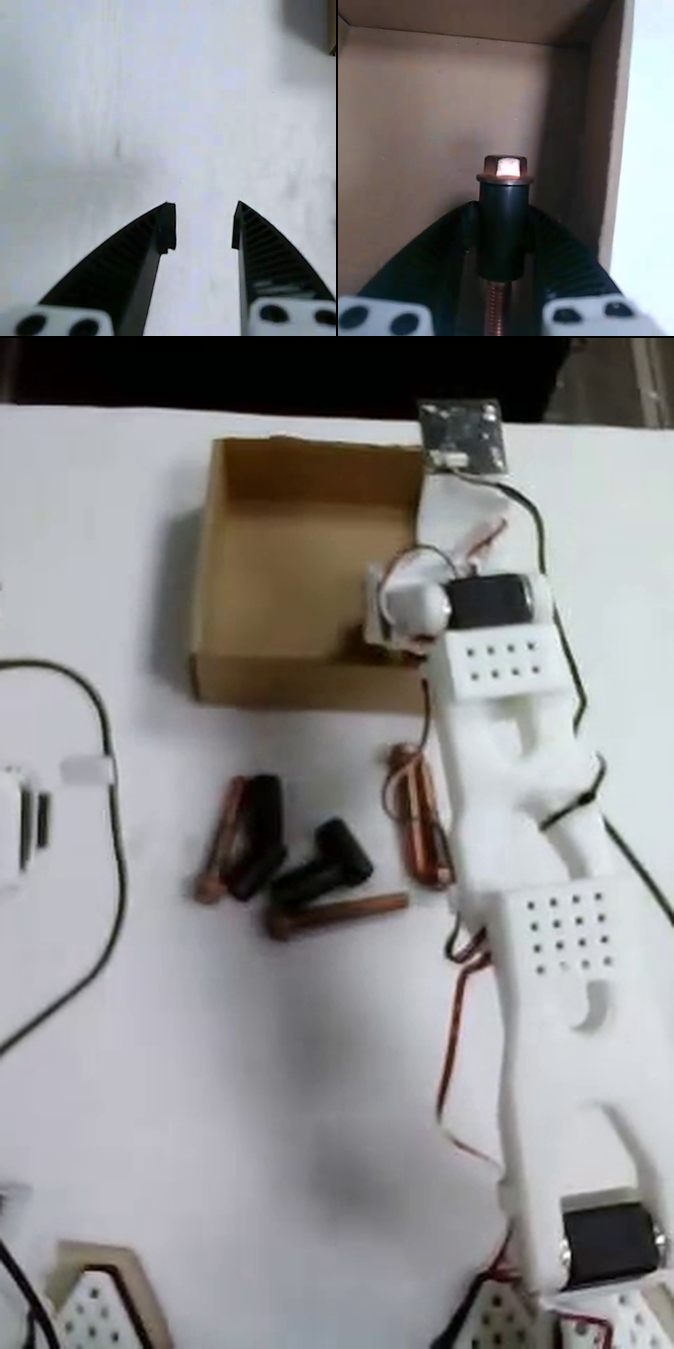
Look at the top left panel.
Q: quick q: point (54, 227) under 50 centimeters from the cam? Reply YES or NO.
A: YES.
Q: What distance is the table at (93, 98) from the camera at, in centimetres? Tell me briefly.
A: Somewhere near 22.3 centimeters.
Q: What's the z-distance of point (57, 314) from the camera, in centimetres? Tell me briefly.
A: The camera is 7.6 centimeters from point (57, 314).
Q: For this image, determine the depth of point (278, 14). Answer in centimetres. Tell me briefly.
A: Approximately 21.1 centimeters.
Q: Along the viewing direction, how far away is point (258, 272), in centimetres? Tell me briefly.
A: 9.0 centimeters from the camera.
